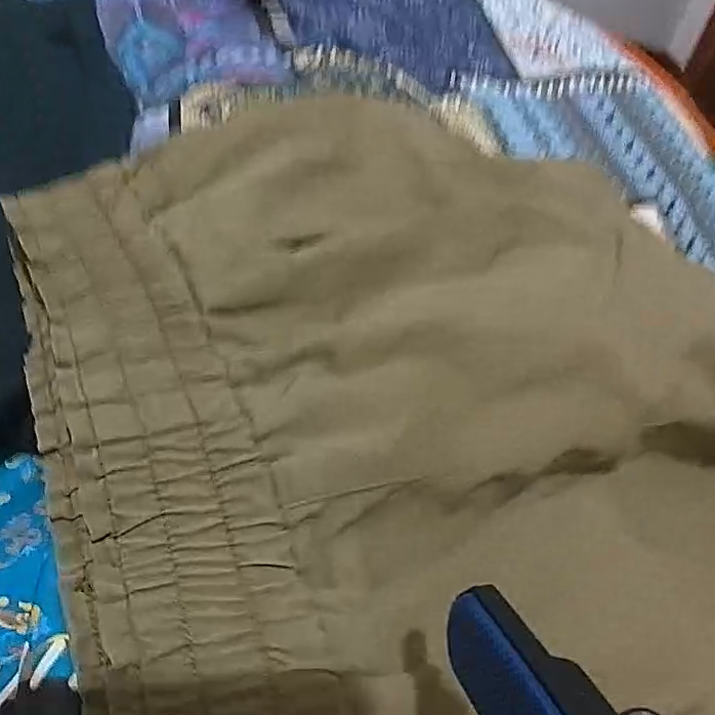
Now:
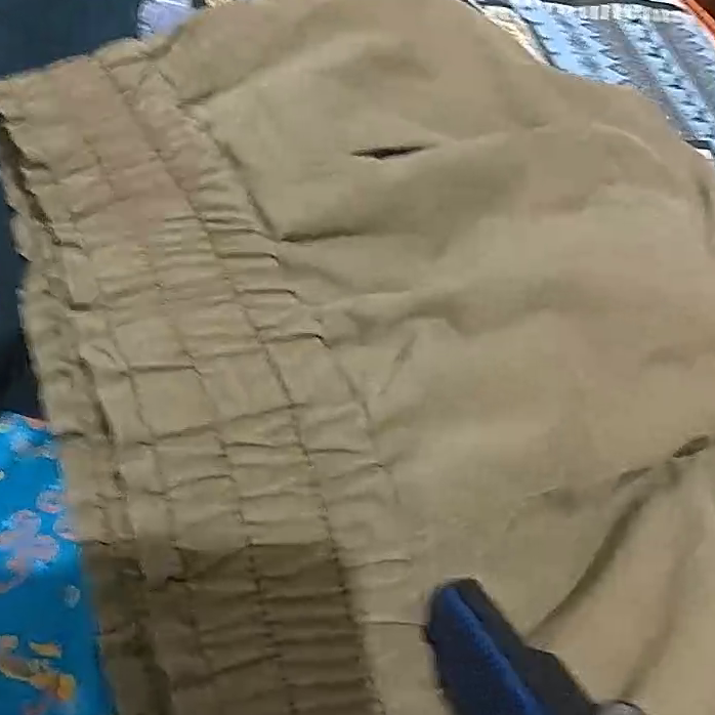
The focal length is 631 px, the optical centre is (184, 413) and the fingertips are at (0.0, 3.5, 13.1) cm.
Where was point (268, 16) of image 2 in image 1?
[217, 140]
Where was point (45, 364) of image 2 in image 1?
[37, 405]
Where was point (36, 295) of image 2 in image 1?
[35, 358]
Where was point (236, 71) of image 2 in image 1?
[188, 185]
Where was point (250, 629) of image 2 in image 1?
[161, 569]
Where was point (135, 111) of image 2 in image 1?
[110, 221]
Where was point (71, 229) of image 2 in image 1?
[59, 311]
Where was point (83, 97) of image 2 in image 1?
[73, 211]
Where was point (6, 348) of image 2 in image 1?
[17, 398]
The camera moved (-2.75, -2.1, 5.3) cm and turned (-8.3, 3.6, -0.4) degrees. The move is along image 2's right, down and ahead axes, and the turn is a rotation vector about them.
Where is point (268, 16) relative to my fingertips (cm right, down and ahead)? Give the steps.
Same point in image 1: (217, 140)
Lens distortion: too large to triangulate
Depth ≈ 18.0 cm
Right of the camera ≈ 2.8 cm
Down from the camera ≈ -13.3 cm
From the fingertips = (right, down, depth) − fingertips = (2.8, -13.3, 18.0) − (0.0, 3.5, 13.1) = (2.8, -16.8, 4.9) cm
Would the fingertips close on that exact spot? no
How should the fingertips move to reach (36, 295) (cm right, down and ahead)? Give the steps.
Same point in image 1: (35, 358)
Lens distortion: small
Without the rotation = (35, 358) rotated by (8.3, -3.6, 0.4) degrees = (-11, 261)
Shift in x = -11 − 36 = -47 px
Pixels from centre = -11 − 184 = -195 px
Depth = (focal length × move right − pixels from centre × move ahead) / shift = (631 × (-2.75) − (-195) × 5.3) / (-47) = (-1735.25 − (-1033.5)) / (-47) = -701.75 / (-47) = 14.9 cm
Right of the camera ≈ -3.7 cm
Down from the camera ≈ -2.9 cm
From the fingertips = (right, down, depth) − fingertips = (-3.7, -2.9, 14.9) − (0.0, 3.5, 13.1) = (-3.7, -6.4, 1.8) cm
Would the fingertips close on that exact spot? no
